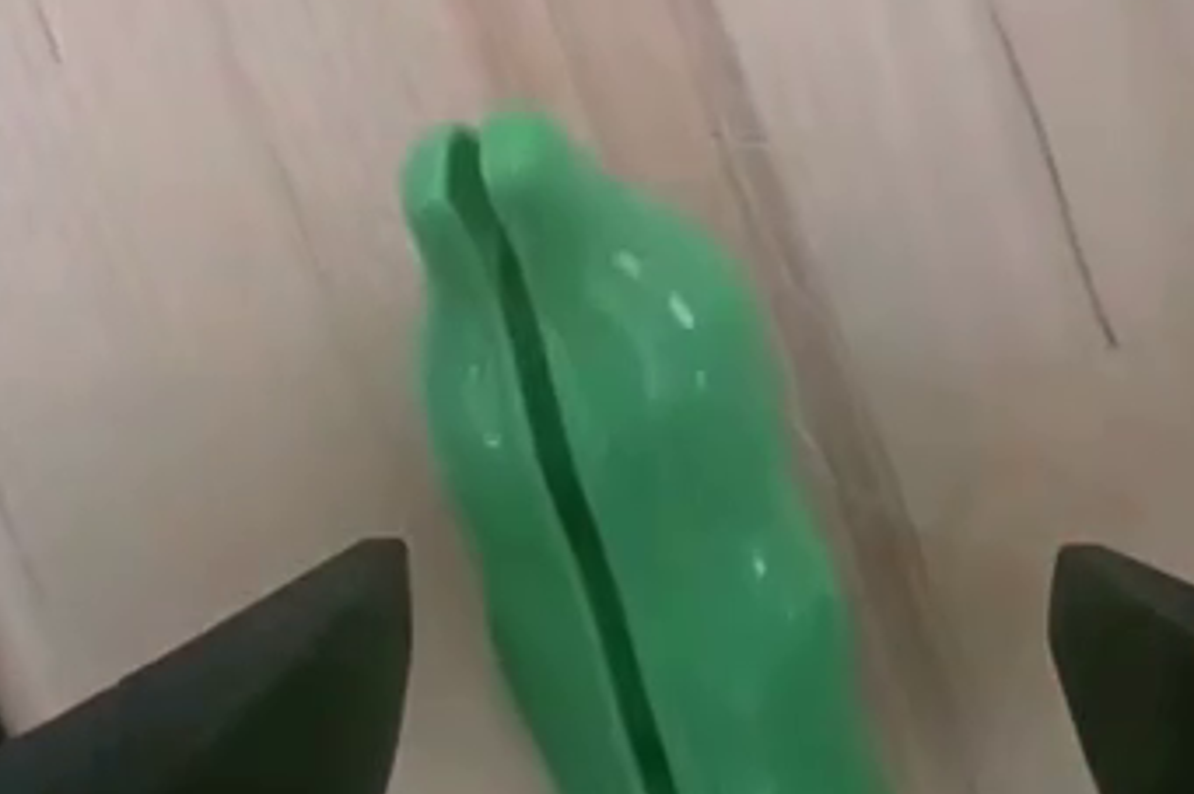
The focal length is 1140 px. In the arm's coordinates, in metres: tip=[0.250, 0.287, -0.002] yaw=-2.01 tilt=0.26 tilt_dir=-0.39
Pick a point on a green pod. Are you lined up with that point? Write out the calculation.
Green pod: at (635, 683)
Going straight down, the gripper lands at: (756, 584)
Error right in the image ~ -0.011 m
Error up in the image ~ -0.002 m
Image right, in the arm's axes = (cos(yaw), sin(yaw)) = (cos(-2.01), sin(-2.01)) = (-0.425, -0.905)
Image up, in the arm's axes = (-sin(yaw), cos(yaw)) = (0.905, -0.425)
Move = error right * image right + error up * image up = -0.011 * (-0.425, -0.905) + (-0.002) * (0.905, -0.425) = (0.003, 0.011) m
New position = tip + move = (0.250, 0.287) + (0.003, 0.011) = (0.253, 0.298) m
Length of the move = sqrt(0.003**2 + 0.011**2) = 0.011 m
Lined up (within 0.02 m)? 0.011 < 0.02, so yes
